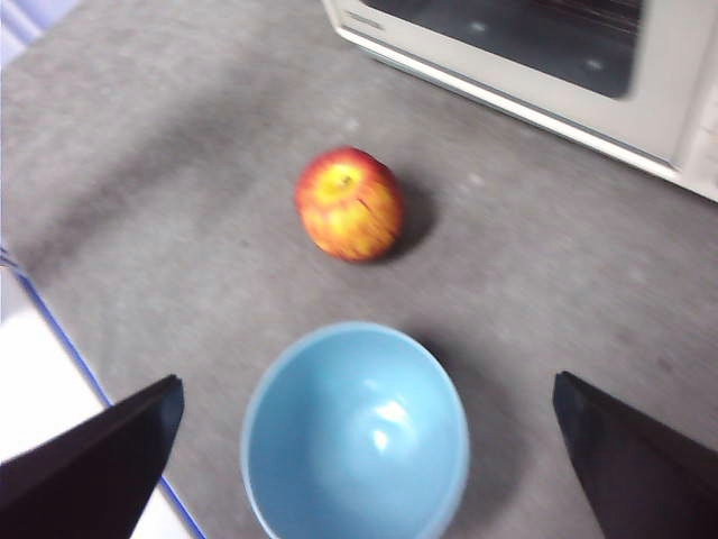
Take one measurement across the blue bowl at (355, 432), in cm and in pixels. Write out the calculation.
Real size ≈ 12.4 cm
Edges: (242, 430), (467, 430)
Size in the image = 467 − 242 = 225 px
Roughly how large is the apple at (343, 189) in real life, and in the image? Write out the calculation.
Real size ≈ 7.8 cm
Edges: (325, 153), (376, 256)
Size in the image = √((376 − 325)² + (256 − 153)²) = 115 px
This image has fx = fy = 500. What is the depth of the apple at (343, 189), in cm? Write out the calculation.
Distance from the camera = focal length × real size ÷ size in the image = 500 × 7.8 ÷ 115 = 33.9 cm
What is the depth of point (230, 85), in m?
0.50
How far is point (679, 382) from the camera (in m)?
0.28
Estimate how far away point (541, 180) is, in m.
0.36
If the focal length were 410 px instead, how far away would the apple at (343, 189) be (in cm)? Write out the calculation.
Distance from the camera = focal length × real size ÷ size in the image = 410 × 7.8 ÷ 115 = 27.8 cm
